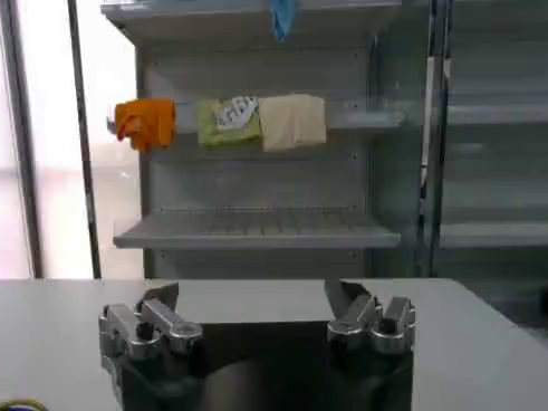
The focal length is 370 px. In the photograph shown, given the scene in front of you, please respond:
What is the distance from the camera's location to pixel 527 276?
1.498m

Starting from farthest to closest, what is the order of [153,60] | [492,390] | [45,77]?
[45,77] → [153,60] → [492,390]

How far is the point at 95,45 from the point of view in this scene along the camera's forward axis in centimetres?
160.7

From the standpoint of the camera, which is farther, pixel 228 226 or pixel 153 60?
pixel 153 60

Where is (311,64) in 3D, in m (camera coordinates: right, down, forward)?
(0.143, -0.543, 1.449)

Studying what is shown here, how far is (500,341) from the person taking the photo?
0.440 m

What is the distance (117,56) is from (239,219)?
950 mm

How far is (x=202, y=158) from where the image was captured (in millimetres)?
1482

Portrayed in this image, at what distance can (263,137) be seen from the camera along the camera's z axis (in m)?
1.085

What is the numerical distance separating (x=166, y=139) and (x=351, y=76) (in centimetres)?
77.7

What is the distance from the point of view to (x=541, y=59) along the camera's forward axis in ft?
4.422

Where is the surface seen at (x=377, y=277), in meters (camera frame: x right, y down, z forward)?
(0.394, 0.276, 1.447)

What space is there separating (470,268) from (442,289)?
1.037m

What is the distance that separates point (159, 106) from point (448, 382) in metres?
1.002

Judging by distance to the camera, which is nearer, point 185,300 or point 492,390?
point 492,390

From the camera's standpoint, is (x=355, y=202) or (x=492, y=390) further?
(x=355, y=202)

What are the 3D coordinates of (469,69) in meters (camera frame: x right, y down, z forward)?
(0.686, -0.478, 1.362)

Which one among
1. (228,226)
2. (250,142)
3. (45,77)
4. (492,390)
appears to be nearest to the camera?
(492,390)

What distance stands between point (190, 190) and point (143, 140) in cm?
44.1

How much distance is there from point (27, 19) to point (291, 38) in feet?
4.127

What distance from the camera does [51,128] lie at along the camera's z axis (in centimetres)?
169.1

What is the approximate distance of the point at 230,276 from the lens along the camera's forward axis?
59.49 inches

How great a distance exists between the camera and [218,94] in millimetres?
1471
